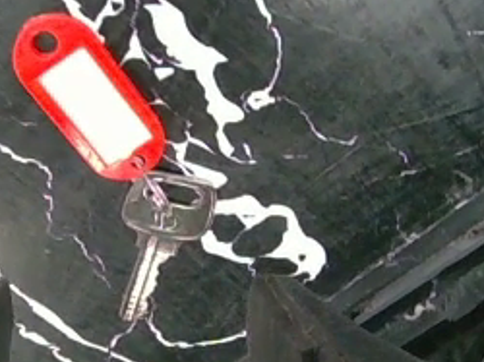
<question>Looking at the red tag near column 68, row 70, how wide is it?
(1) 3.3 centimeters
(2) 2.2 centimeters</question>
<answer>2</answer>
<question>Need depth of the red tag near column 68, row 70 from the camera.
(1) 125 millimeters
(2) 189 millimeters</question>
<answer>2</answer>
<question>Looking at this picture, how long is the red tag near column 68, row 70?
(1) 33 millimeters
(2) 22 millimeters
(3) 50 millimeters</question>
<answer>3</answer>
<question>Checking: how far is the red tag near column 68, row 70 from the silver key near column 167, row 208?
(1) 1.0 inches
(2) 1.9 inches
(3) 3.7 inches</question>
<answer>2</answer>
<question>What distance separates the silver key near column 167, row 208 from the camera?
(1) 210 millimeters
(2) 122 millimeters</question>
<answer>1</answer>
